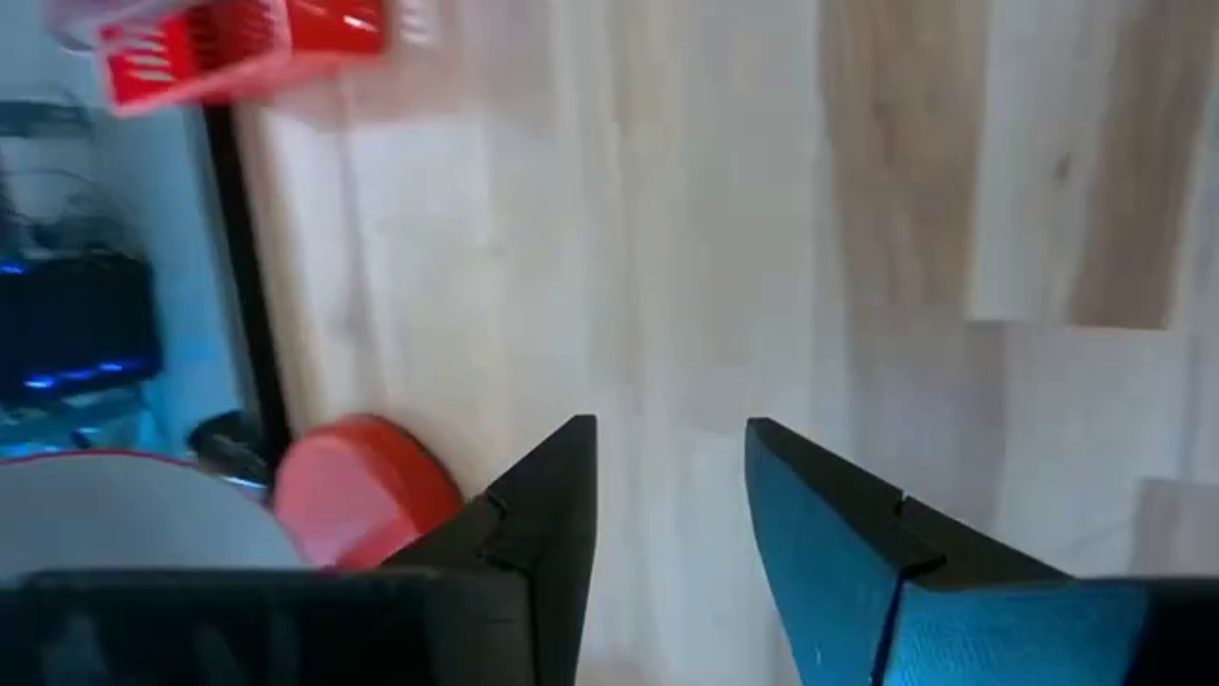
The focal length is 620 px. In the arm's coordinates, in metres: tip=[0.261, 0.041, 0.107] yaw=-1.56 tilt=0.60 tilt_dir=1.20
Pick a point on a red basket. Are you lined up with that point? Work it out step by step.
Red basket: pixel (235, 48)
Where the gripper would land, going straight down: (826, 367)
Offset right in the picture ≈ -0.303 m
Offset up in the picture ≈ 0.149 m
Picture right, in the arm's axes = (cos(yaw), sin(yaw)) = (cos(-1.56), sin(-1.56)) = (0.011, -1.000)
Picture up, in the arm's axes = (-sin(yaw), cos(yaw)) = (1.000, 0.011)
Move = offset right × picture right + offset up × picture up = -0.303 × (0.011, -1.000) + 0.149 × (1.000, 0.011) = (0.146, 0.305) m
Goal = tip + move = (0.261, 0.041) + (0.146, 0.305) = (0.407, 0.346) m
Distance to move = √(0.146² + 0.305²) = 0.338 m
Lined up (within 0.02 m)? 0.338 ≥ 0.02, so no
